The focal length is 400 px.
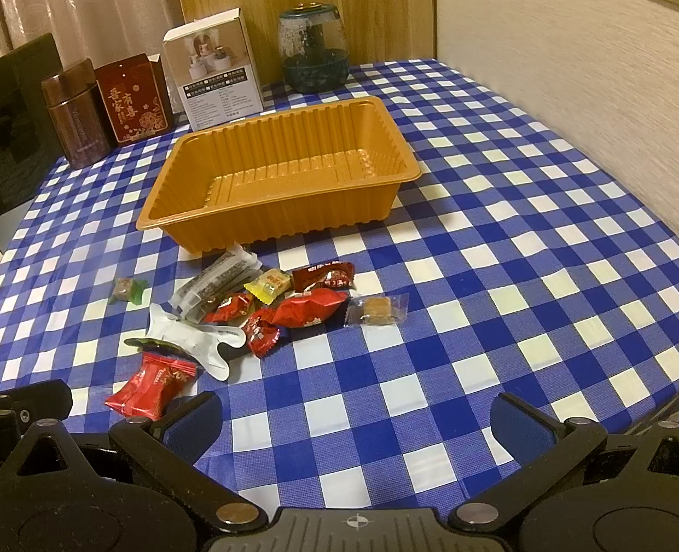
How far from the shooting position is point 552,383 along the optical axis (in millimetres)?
258

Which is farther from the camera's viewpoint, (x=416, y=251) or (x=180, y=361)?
(x=416, y=251)

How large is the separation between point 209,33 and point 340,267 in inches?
19.03

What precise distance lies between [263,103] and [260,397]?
59.2 centimetres

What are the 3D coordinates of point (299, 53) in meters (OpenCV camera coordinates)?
(-0.074, -0.388, 0.638)

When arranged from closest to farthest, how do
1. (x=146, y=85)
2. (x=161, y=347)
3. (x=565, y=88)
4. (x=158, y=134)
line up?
(x=161, y=347)
(x=565, y=88)
(x=146, y=85)
(x=158, y=134)

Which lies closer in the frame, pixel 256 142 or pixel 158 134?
pixel 256 142

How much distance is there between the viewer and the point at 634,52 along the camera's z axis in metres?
0.321

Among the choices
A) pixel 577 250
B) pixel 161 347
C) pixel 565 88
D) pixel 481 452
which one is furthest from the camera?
pixel 565 88

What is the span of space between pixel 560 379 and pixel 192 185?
0.450 metres

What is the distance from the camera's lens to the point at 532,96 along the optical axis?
0.549 metres

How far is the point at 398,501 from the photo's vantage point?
0.719ft

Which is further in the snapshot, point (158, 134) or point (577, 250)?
point (158, 134)

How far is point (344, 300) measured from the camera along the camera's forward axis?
340mm

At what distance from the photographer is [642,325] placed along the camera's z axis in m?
0.276

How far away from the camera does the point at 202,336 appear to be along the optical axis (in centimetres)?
31.0

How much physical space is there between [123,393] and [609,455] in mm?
307

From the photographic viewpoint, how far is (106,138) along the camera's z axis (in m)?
0.657

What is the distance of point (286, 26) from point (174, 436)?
714 mm

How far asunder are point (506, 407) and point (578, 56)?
1.716 feet

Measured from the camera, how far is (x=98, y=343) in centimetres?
34.3

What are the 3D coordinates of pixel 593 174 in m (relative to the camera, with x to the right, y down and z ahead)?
(0.321, -0.135, 0.439)

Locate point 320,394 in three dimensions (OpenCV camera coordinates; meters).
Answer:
(-0.014, 0.084, 0.283)
